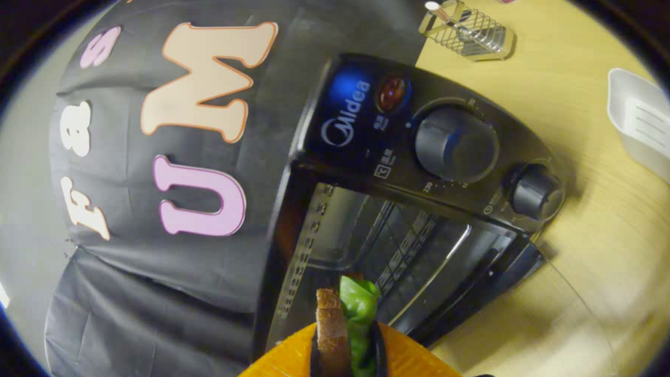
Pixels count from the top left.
**Question:** How much deeper does the spot at [165, 228] sit in the image than the spot at [297, 171]? Answer in a sentence.
**Answer:** The camera's distance to the spot at [165, 228] is greater than its distance to the spot at [297, 171] by 63.7cm.

**Question:** How much greater is the camera distance to the spot at [230, 246] than to the spot at [212, 166]? Answer in a sentence.
**Answer:** Relative to the camera, the spot at [230, 246] is deeper than the spot at [212, 166] by 13.4cm.

**Question:** The spot at [536, 189] from the spot at [329, 152], distance? Answer in a sentence.
**Answer:** Measured in 3D, the distance from the spot at [536, 189] to the spot at [329, 152] is 12.8cm.

**Question:** Determine whether the spot at [536, 189] is positioned farther from the camera than the spot at [261, 206].
**Answer:** No.

**Question:** At what distance from the camera does the spot at [329, 152] appear? Answer in a sentence.
**Answer:** Along the camera's viewing axis, the spot at [329, 152] is 11.0cm out.

**Question:** what is distance between the spot at [261, 206] and the spot at [212, 166]
Answer in a sentence.
**Answer:** The distance from the spot at [261, 206] to the spot at [212, 166] is 21.7cm.

